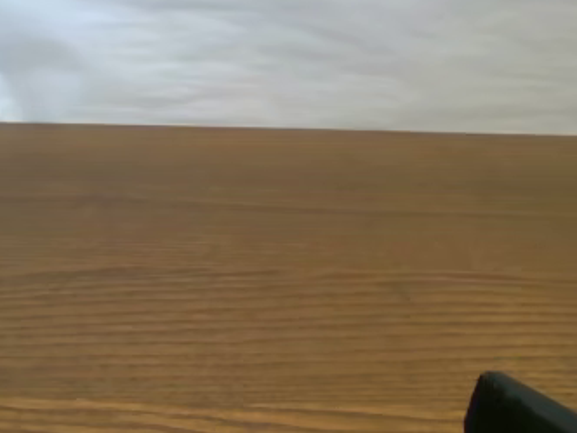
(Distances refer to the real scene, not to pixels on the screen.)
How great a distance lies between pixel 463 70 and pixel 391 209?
21.6cm

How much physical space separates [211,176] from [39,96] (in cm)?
22.7

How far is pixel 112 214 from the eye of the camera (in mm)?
466

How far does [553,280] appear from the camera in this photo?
457 mm

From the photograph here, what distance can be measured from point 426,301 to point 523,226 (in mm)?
154

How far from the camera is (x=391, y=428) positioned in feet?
1.039

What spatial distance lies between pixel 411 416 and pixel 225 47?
416mm

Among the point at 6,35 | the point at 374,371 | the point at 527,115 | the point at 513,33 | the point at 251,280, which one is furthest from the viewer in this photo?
the point at 527,115

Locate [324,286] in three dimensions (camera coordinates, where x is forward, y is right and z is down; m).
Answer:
(0.418, 0.024, 0.050)

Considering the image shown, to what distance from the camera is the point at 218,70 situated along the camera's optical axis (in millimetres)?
609

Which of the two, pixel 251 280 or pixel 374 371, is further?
pixel 251 280

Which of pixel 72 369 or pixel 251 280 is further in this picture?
pixel 251 280

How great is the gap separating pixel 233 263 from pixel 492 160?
337 mm

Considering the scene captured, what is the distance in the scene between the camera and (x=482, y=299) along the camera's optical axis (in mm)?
427

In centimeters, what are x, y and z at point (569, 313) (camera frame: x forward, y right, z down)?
(42.6, 18.8, 6.7)

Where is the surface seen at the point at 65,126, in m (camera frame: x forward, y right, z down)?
(0.609, -0.250, -0.102)

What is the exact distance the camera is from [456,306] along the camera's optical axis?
16.37 inches

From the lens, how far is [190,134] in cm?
61.7

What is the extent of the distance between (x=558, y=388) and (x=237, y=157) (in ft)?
1.126

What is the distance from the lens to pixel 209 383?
0.324 meters

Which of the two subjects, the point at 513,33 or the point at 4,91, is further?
the point at 513,33

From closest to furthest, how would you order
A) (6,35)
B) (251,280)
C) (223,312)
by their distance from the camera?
(223,312) < (251,280) < (6,35)

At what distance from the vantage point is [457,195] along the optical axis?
559 mm
